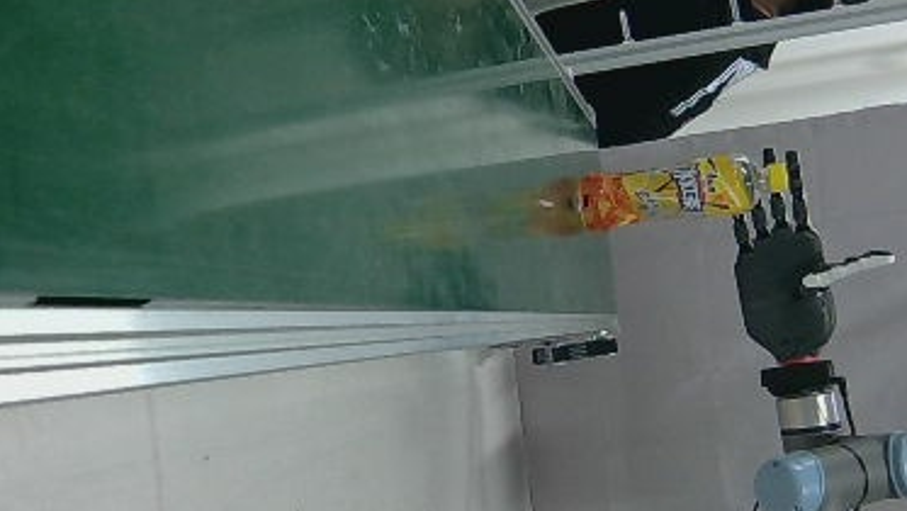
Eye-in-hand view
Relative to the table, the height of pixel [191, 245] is 0 cm.
